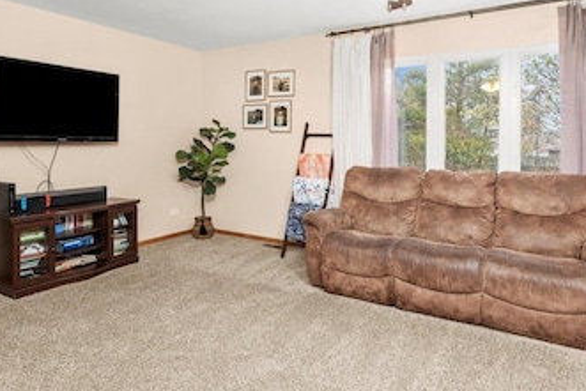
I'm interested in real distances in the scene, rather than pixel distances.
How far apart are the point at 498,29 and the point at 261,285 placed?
9.67ft

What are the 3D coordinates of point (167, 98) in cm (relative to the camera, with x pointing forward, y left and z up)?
(504, 147, 117)

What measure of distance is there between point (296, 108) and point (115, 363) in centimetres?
319

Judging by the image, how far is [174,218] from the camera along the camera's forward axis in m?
5.31

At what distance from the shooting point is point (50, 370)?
92.3 inches

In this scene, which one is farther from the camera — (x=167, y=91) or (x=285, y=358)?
(x=167, y=91)

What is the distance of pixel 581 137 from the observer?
10.8 feet

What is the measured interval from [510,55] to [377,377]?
9.37ft

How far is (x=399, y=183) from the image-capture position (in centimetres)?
376

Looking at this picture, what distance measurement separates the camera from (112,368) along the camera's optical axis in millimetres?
2368

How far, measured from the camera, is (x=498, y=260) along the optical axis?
285cm

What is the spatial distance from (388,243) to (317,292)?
0.70 m

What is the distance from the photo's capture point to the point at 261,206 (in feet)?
17.1

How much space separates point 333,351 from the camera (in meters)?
2.60

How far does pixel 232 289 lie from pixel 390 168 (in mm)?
1681

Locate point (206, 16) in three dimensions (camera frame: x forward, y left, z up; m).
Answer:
(3.88, 0.80, 1.66)

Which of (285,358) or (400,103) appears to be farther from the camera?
(400,103)

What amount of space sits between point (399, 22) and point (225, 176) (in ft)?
8.89

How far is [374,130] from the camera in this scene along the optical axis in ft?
13.8

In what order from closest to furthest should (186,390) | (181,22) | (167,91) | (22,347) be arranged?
(186,390) → (22,347) → (181,22) → (167,91)

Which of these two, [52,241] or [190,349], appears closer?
[190,349]

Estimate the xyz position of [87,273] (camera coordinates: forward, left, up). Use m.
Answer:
(3.85, 1.76, -0.64)

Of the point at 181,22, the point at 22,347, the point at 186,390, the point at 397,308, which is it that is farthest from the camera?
the point at 181,22
